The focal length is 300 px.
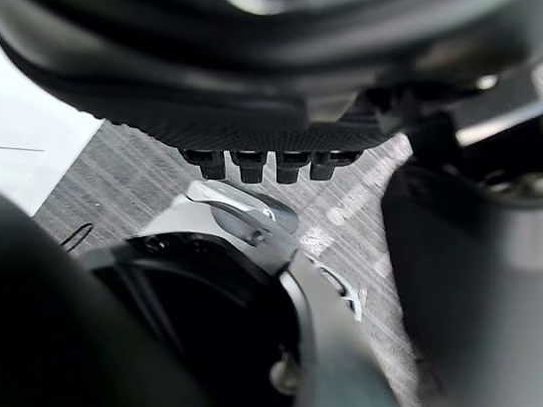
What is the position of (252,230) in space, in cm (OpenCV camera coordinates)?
(-1.0, 1.4, 15.1)

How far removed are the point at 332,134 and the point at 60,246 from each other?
8.0 cm

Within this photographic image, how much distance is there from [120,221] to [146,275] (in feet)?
3.029

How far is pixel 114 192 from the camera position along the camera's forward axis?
92.2 cm

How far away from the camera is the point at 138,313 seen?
9.8 cm

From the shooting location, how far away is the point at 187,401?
6.4cm

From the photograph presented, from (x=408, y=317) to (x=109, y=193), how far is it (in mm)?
1015

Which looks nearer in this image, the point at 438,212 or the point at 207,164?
the point at 438,212

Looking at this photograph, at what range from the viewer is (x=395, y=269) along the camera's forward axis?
7.1 cm

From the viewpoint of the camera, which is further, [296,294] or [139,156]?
[139,156]

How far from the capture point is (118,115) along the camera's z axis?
0.066m

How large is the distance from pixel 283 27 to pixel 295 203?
0.734m

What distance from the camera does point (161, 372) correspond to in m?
0.064

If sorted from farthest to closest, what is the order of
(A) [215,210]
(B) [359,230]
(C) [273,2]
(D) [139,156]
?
(D) [139,156]
(B) [359,230]
(A) [215,210]
(C) [273,2]

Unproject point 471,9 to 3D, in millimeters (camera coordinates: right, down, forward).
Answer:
(26, -25, 41)

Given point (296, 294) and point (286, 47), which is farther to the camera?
point (296, 294)

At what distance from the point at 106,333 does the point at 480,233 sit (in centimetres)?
7.6

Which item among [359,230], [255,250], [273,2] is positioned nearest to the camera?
[273,2]

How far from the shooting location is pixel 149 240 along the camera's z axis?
118mm

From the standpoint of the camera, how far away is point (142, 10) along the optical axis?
1.80 inches

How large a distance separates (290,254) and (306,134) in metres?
0.052

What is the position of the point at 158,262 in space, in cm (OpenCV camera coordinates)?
(-4.2, 2.2, 10.9)

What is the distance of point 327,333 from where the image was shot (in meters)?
0.061
